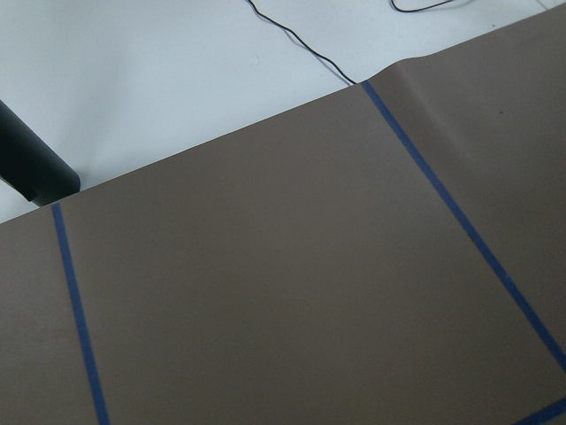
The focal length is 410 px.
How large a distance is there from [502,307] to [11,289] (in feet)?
1.634

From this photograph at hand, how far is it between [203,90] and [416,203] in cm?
39.9

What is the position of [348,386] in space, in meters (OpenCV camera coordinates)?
(0.059, 0.154, 0.370)

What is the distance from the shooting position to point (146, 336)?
403mm

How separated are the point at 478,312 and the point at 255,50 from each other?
53.4 cm

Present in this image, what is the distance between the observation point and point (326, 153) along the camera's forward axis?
47.5 centimetres

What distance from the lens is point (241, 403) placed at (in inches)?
14.61

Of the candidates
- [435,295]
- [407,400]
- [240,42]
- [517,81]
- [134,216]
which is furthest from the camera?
[240,42]

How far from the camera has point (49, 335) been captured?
411 millimetres

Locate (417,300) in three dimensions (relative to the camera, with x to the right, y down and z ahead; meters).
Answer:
(0.130, 0.083, 0.397)

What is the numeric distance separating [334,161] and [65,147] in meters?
0.429

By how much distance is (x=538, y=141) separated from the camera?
461 mm

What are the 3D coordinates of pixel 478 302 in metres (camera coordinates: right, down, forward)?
(0.186, 0.083, 0.391)

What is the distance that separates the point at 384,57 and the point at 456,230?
0.368 meters

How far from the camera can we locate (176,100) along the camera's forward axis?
0.660 meters

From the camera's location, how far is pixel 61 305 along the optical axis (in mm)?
423

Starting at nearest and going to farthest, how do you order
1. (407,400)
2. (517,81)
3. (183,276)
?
(407,400) < (183,276) < (517,81)

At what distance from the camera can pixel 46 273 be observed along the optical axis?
439 millimetres

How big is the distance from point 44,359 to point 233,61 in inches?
20.23

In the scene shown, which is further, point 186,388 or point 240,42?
point 240,42

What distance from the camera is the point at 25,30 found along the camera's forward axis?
75.8 cm

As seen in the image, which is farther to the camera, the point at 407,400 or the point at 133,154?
the point at 133,154
